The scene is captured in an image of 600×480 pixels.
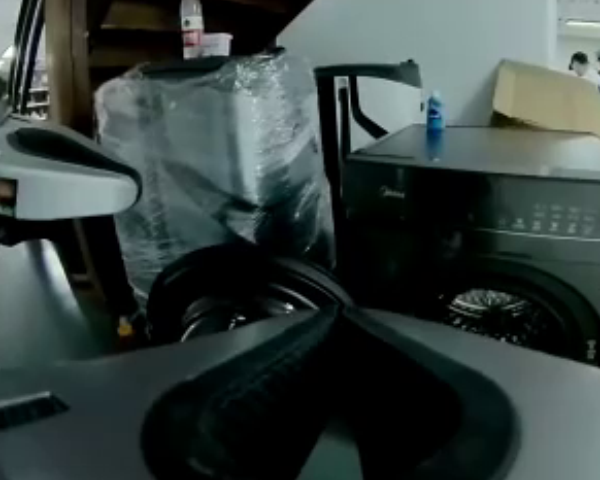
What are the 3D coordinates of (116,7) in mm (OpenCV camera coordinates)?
(-835, -933, 1007)

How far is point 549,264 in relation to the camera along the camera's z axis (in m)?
0.422

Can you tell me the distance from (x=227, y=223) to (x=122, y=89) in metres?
0.491

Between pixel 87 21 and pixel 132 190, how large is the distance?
1422mm

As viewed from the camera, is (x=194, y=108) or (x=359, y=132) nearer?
(x=194, y=108)

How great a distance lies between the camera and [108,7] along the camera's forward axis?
941 millimetres

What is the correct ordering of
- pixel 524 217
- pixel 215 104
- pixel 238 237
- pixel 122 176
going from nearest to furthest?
1. pixel 122 176
2. pixel 524 217
3. pixel 215 104
4. pixel 238 237

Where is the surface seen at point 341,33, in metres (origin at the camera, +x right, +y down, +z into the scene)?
(0.232, -1.242, 1.597)

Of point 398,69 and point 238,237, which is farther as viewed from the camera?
point 398,69

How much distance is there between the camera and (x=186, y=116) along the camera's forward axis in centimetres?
72.7

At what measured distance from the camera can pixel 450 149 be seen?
58.3cm

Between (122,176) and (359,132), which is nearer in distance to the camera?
(122,176)

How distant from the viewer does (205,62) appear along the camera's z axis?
67.8cm

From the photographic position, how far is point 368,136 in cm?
135.5

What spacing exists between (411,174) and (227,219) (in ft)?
1.686

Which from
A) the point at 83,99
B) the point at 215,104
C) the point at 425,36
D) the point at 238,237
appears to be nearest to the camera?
the point at 215,104

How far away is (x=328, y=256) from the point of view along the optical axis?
120.8cm

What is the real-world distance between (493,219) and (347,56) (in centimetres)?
162.0

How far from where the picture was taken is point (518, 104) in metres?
0.934

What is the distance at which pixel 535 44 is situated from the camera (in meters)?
1.180

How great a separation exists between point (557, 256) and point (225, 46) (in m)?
1.136

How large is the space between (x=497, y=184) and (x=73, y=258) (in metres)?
1.885

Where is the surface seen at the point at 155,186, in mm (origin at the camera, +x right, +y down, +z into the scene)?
(-405, -135, 835)
